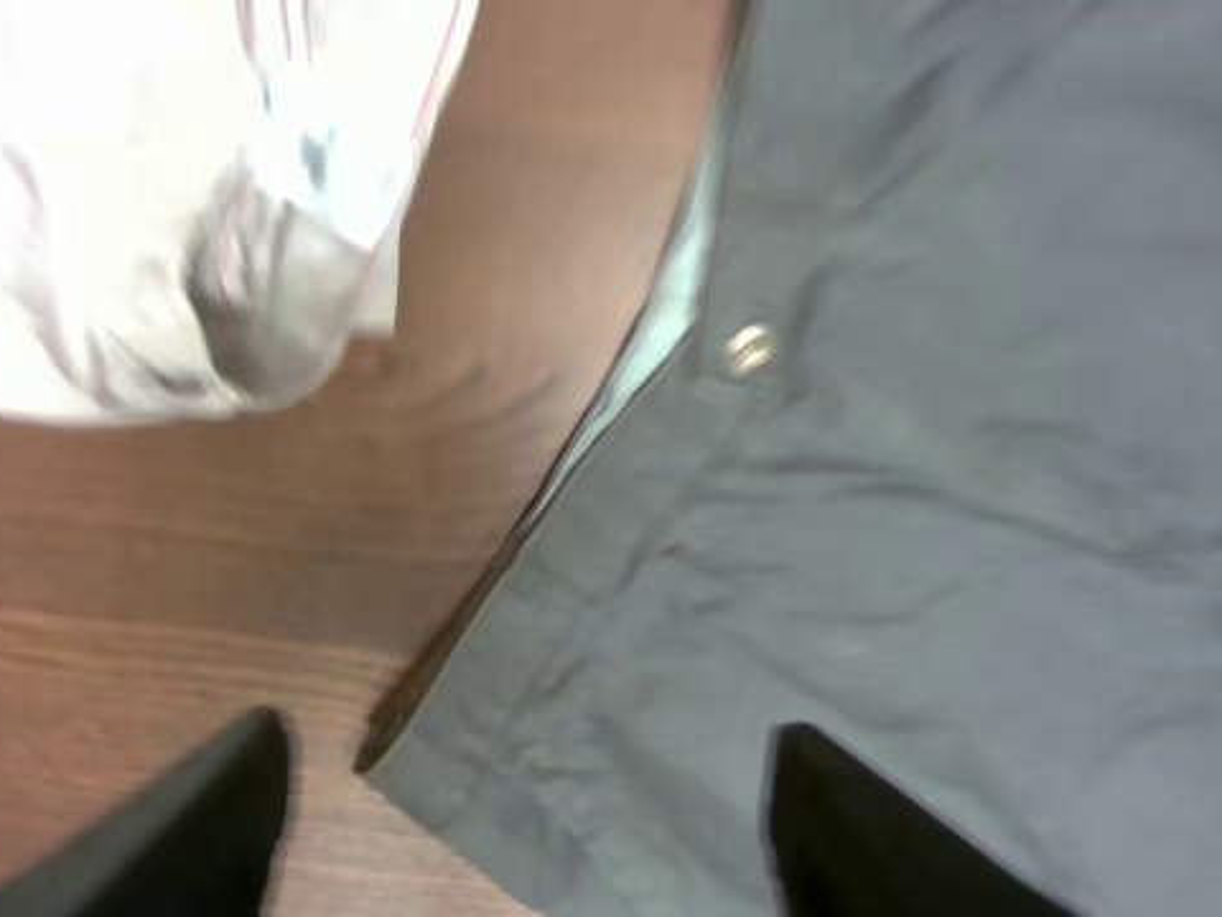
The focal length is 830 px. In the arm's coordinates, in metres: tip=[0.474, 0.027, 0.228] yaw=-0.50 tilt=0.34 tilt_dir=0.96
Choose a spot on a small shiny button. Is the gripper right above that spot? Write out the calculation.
Small shiny button: at (749, 347)
Going straight down, the gripper lands at: (508, 477)
Error right in the picture ≈ 0.095 m
Error up in the picture ≈ 0.054 m
Picture right, in the arm's axes = (cos(yaw), sin(yaw)) = (cos(-0.50), sin(-0.50)) = (0.878, -0.479)
Picture up, in the arm's axes = (-sin(yaw), cos(yaw)) = (0.479, 0.878)
Move = error right * picture right + error up * picture up = 0.095 * (0.878, -0.479) + 0.054 * (0.479, 0.878) = (0.109, 0.002) m
Goal = tip + move = (0.474, 0.027) + (0.109, 0.002) = (0.583, 0.029) m
Length of the move = sqrt(0.109^2 + 0.002^2) = 0.109 m
Lined up (within 0.02 m)? 0.109 >= 0.02, so no
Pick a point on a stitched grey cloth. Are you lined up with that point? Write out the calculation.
Stitched grey cloth: at (966, 538)
Going straight down, the gripper lands at: (508, 477)
Error right in the picture ≈ 0.189 m
Error up in the picture ≈ -0.022 m
Picture right, in the arm's axes = (cos(yaw), sin(yaw)) = (cos(-0.50), sin(-0.50)) = (0.878, -0.479)
Picture up, in the arm's axes = (-sin(yaw), cos(yaw)) = (0.479, 0.878)
Move = error right * picture right + error up * picture up = 0.189 * (0.878, -0.479) + (-0.022) * (0.479, 0.878) = (0.155, -0.110) m
Goal = tip + move = (0.474, 0.027) + (0.155, -0.110) = (0.629, -0.083) m
Length of the move = sqrt(0.155^2 + (-0.110)^2) = 0.190 m
Lined up (within 0.02 m)? 0.190 >= 0.02, so no
